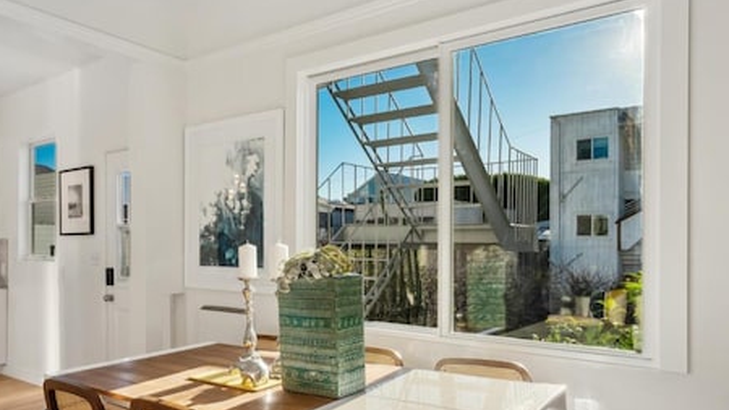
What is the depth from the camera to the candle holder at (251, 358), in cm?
205.7
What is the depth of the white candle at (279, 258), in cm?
199.3
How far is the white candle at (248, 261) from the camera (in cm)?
194.0
